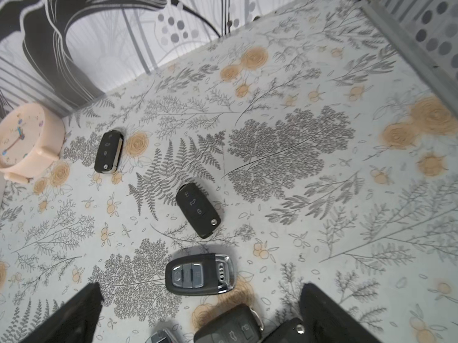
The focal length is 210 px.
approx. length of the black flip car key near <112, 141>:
0.067 metres
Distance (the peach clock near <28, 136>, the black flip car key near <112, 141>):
0.169 metres
